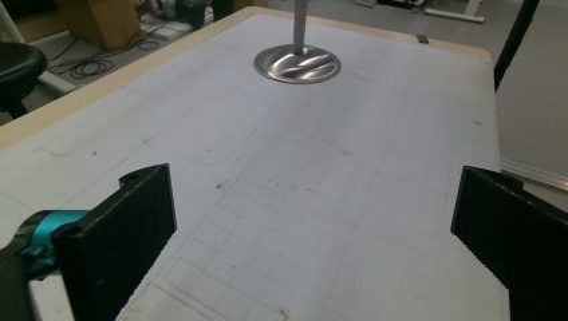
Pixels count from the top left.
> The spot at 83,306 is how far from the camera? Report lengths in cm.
5.9
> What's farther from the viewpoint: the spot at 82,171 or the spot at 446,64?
spot at 446,64
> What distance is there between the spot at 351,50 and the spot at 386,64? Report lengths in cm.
7.8
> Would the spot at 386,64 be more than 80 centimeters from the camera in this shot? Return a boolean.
False
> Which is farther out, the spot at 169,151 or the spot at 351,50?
spot at 351,50
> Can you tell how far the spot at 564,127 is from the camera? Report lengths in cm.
143.5
